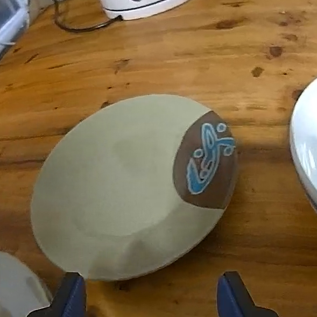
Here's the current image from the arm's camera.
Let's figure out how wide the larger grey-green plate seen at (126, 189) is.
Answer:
14.9 centimeters
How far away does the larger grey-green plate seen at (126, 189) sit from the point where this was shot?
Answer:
22.9 centimeters
